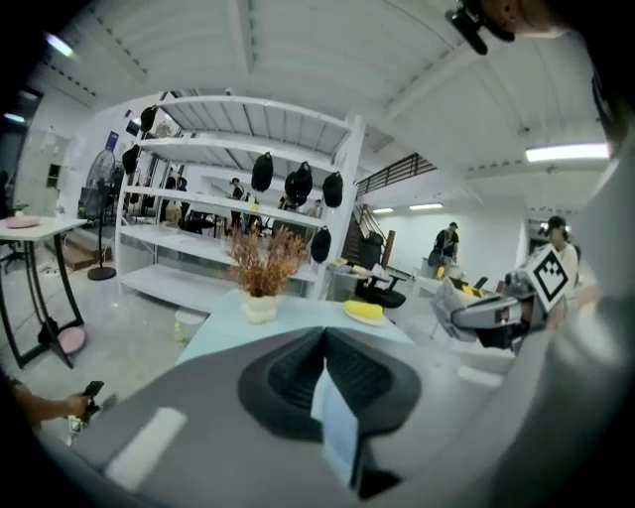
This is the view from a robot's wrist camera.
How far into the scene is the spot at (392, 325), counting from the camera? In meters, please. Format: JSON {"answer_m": 0.53}
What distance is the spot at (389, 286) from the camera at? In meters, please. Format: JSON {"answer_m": 1.77}
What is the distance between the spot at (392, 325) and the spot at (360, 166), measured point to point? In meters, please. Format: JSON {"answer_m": 6.34}
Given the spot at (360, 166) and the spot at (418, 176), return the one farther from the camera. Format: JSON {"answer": "spot at (360, 166)"}
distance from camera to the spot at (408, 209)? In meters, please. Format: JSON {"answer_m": 4.78}
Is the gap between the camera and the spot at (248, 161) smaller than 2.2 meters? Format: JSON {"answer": true}
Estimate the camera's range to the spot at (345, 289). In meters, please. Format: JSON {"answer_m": 1.50}
